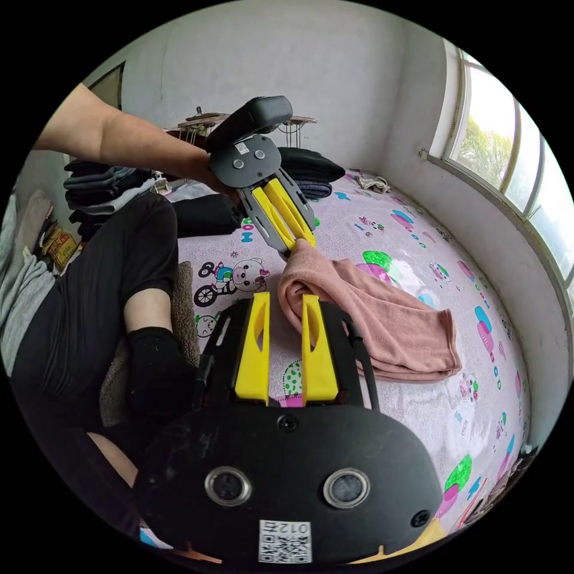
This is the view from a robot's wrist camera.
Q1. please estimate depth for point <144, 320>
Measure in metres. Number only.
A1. 0.214

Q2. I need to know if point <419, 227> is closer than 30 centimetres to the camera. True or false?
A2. False

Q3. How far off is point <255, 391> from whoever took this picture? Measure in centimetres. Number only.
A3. 5.9

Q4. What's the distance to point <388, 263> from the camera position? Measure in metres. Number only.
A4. 0.491

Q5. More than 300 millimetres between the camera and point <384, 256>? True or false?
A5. True

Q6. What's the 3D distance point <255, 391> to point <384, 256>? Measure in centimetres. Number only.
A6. 59.1

